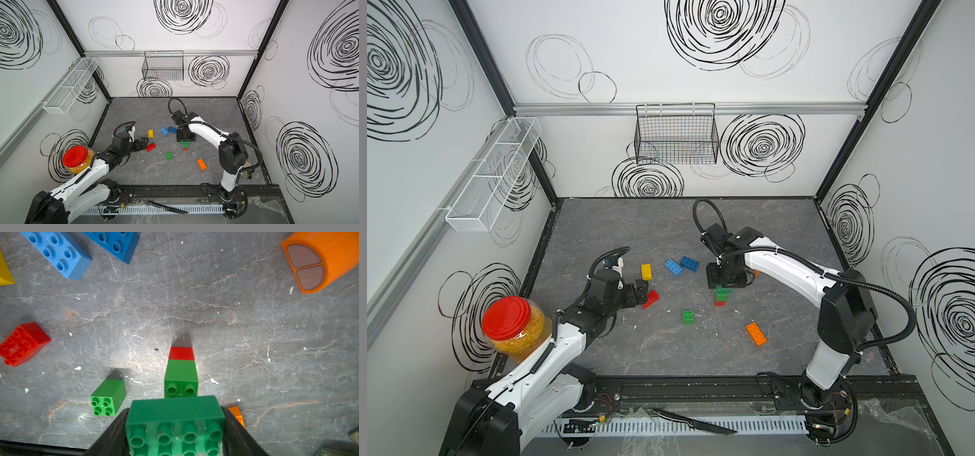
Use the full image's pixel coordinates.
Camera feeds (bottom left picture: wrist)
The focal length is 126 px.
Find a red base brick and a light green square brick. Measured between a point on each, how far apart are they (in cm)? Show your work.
Red base brick: pixel (181, 354), depth ~ 16.6 cm
Light green square brick: pixel (181, 375), depth ~ 12.5 cm
Gap in the image plane ~ 1.7 cm
Depth gap = 16.6 - 12.5 = 4.1 cm
Distance = sqrt(gap in the image plane**2 + depth gap**2) = sqrt(1.7**2 + 4.1**2) = 4.4 cm
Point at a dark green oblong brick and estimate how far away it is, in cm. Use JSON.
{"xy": [175, 410], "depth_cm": 8.3}
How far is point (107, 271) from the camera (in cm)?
15.7
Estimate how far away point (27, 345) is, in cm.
17.4
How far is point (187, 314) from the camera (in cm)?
17.0
